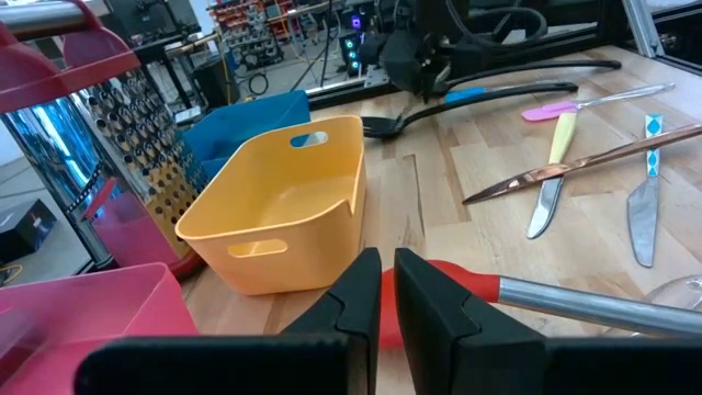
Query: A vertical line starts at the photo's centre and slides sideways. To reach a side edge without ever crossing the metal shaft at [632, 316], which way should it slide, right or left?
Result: left
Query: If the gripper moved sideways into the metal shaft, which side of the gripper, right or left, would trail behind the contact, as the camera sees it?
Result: left
